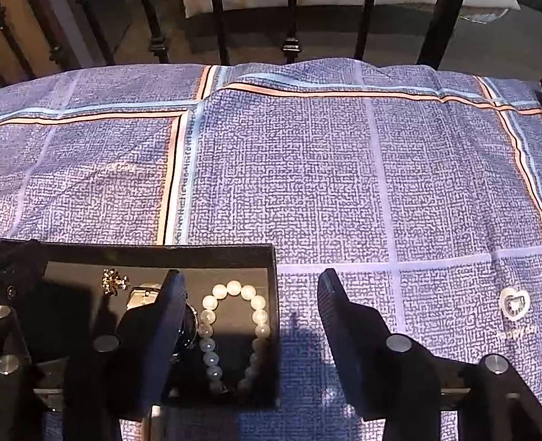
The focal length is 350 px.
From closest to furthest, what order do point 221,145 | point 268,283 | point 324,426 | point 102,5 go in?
point 324,426
point 268,283
point 221,145
point 102,5

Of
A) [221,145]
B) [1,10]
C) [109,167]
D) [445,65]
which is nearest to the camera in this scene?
[109,167]

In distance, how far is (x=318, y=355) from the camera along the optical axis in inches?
8.18

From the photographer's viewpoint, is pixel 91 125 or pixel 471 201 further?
pixel 91 125

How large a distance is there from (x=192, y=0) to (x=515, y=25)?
1.558 meters

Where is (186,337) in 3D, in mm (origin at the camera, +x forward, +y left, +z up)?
(207, 52, -75)

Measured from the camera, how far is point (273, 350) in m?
0.188

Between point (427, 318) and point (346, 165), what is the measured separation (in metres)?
0.131

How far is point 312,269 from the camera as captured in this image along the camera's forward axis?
232 mm

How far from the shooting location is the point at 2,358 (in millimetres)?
63

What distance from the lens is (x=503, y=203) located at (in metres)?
0.238

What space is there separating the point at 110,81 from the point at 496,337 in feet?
1.384

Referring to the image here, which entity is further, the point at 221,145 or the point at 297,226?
the point at 221,145

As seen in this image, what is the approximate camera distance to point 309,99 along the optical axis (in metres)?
0.290

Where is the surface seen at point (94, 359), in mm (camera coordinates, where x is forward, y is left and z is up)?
(71, 42, -35)

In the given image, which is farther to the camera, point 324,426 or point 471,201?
point 471,201

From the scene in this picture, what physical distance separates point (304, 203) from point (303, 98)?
102 millimetres

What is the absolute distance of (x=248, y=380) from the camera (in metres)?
0.200

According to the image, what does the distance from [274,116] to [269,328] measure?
0.171 metres

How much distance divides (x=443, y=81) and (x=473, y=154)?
0.095 m

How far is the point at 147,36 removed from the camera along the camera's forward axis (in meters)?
1.102

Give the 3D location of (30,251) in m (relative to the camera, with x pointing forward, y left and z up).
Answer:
(0.123, 0.103, -0.016)

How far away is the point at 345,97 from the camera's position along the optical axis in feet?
0.949
